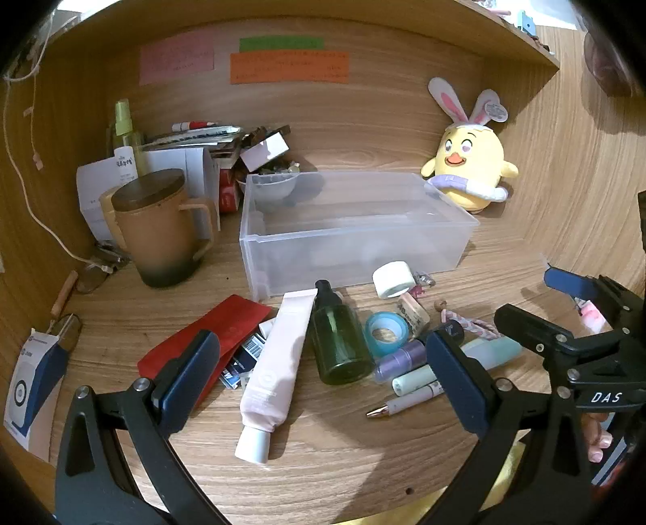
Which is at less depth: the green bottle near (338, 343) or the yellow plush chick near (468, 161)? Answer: The green bottle.
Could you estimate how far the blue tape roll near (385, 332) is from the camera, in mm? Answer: Around 218 mm.
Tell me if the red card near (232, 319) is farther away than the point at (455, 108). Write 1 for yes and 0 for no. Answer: 0
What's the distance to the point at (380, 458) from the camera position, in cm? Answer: Around 12.7 cm.
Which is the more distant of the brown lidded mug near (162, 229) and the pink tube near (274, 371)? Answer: The brown lidded mug.
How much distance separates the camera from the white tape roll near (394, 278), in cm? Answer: Around 22.8 cm.
